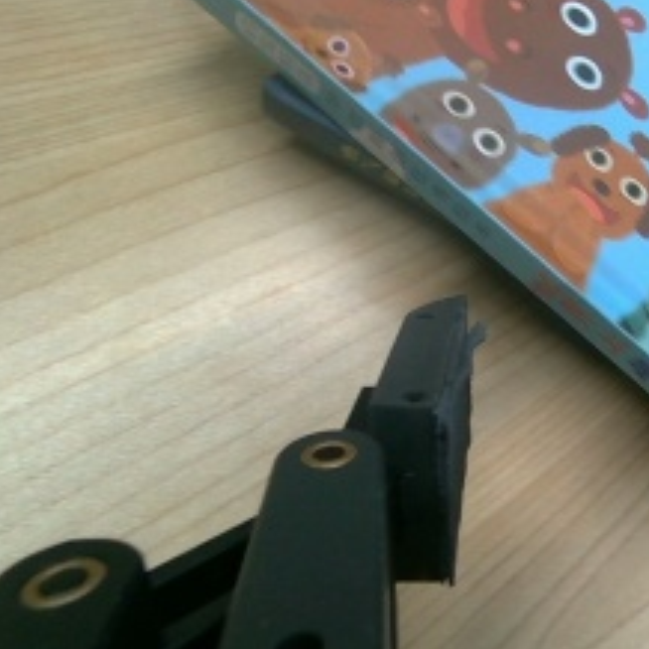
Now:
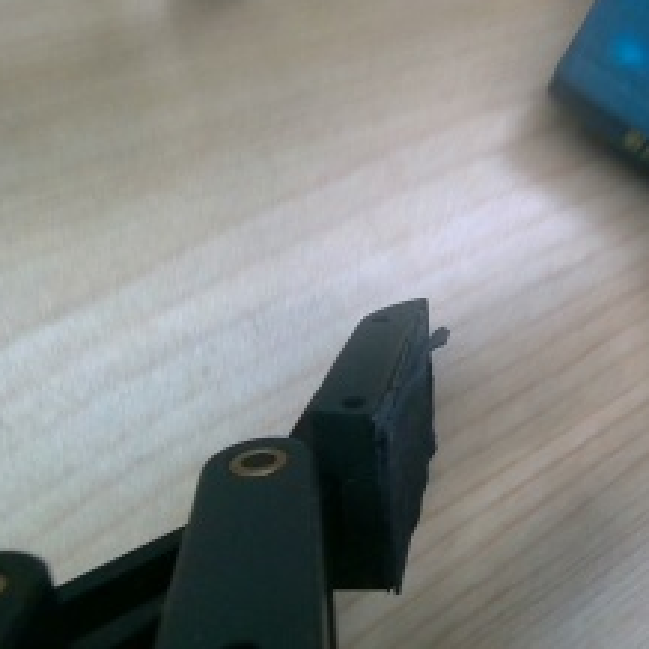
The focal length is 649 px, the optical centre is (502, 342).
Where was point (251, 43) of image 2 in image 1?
out of view
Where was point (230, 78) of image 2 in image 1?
out of view
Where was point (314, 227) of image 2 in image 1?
[4, 247]
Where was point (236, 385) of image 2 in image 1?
out of view
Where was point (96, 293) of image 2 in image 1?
out of view
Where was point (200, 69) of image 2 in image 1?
out of view
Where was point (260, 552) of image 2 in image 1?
on the gripper
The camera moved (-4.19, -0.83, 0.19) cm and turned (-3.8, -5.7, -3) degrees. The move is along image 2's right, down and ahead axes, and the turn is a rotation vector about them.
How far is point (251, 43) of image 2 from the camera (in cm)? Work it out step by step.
Match in image 1: out of view, so can't triangulate
Estimated depth ~ 12.7 cm
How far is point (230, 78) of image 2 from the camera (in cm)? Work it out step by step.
Match in image 1: out of view, so can't triangulate
Estimated depth ~ 12.4 cm
